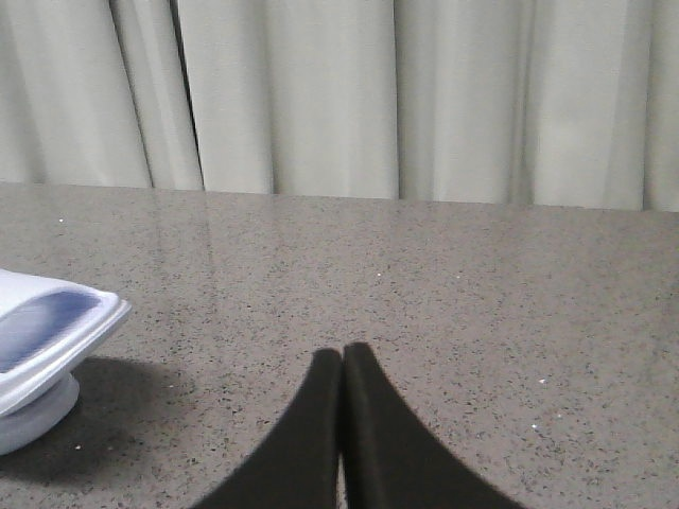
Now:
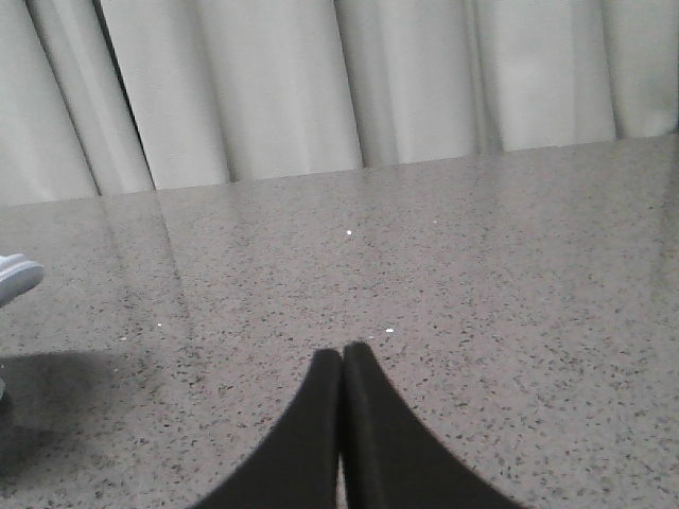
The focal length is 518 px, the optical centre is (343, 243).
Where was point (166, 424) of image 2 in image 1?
[212, 448]
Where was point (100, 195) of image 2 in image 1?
[153, 187]
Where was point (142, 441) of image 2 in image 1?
[193, 461]
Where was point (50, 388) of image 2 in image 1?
[116, 395]
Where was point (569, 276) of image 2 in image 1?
[569, 361]
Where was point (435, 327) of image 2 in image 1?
[445, 393]
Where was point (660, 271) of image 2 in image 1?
[649, 371]
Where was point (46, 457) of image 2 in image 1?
[115, 462]
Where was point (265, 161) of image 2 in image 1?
[308, 178]
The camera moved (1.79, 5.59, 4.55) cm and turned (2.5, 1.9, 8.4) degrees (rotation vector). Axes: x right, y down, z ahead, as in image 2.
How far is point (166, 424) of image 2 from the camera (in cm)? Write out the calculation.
Match in image 1: (212, 448)
Lens distortion: small
With the camera's turn undone = (212, 448) rotated by (-2.5, -1.9, -8.4) degrees = (225, 495)
Parallax in y = 495 - 424 = 71 px
Pixels from centre = 495 - 243 = 252 px
Depth = (focal length · move down - pixels from centre · move ahead) / parallax = (518 · 5.59 - 252 · 4.55) / 71 = (2895.62 - 1146.6) / 71 = 1749.02 / 71 = 24.6 cm
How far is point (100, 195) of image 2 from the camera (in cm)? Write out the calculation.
Match in image 1: (153, 187)
Lens distortion: small
With the camera's turn undone = (153, 187) rotated by (-2.5, -1.9, -8.4) degrees = (129, 239)
Parallax in y = 239 - 195 = 44 px
Pixels from centre = 239 - 243 = -4 px
Depth = (focal length · move down - pixels from centre · move ahead) / parallax = (518 · 5.59 - (-4) · 4.55) / 44 = (2895.62 - (-18.2)) / 44 = 2913.82 / 44 = 66.2 cm
